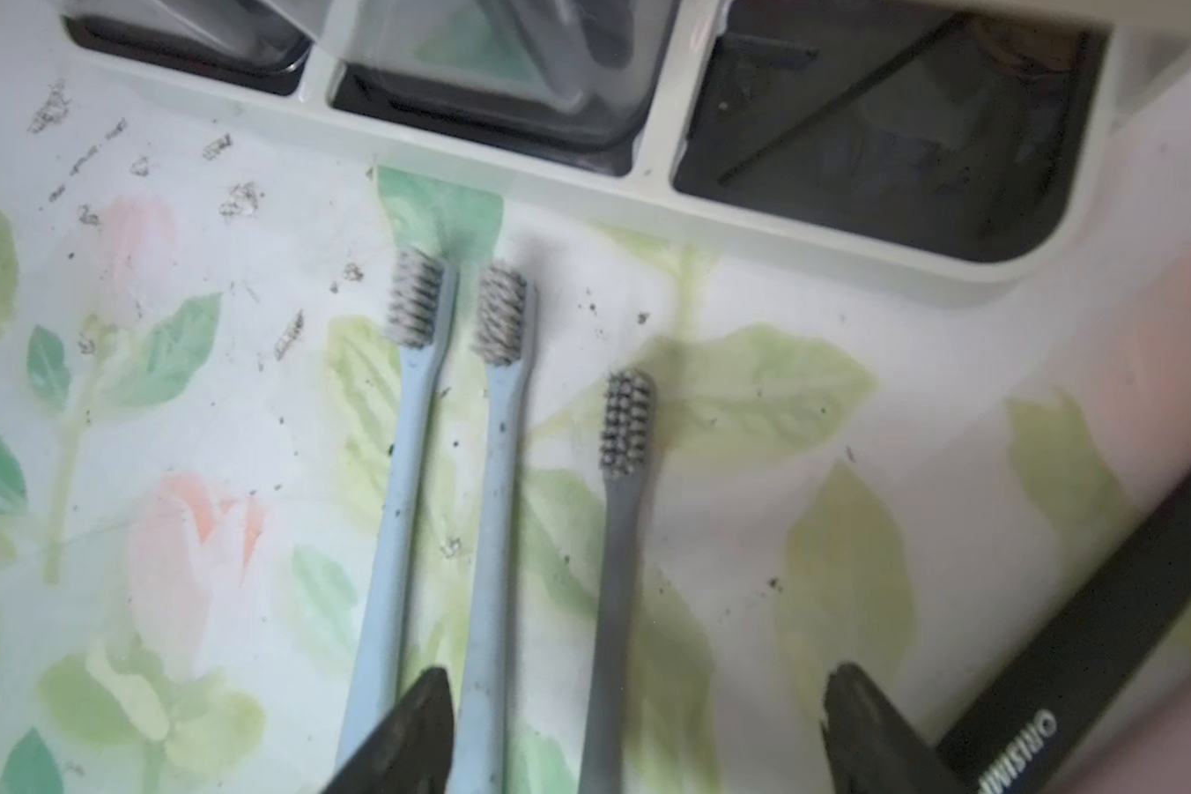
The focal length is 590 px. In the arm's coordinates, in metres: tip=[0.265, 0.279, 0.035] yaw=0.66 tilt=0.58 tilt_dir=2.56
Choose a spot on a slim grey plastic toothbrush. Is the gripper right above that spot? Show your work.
Slim grey plastic toothbrush: pixel (632, 400)
Going straight down, the gripper lands at: (669, 629)
Offset right in the picture ≈ -0.007 m
Offset up in the picture ≈ 0.043 m
Picture right, in the arm's axes = (cos(yaw), sin(yaw)) = (cos(0.66), sin(0.66)) = (0.790, 0.613)
Picture up, in the arm's axes = (-sin(yaw), cos(yaw)) = (-0.613, 0.790)
Move = offset right × picture right + offset up × picture up = -0.007 × (0.790, 0.613) + 0.043 × (-0.613, 0.790) = (-0.032, 0.030) m
Target = tip + move = (0.265, 0.279) + (-0.032, 0.030) = (0.233, 0.309) m
Distance to move = √((-0.032)² + 0.030²) = 0.044 m
Lined up (within 0.02 m)? 0.044 ≥ 0.02, so no
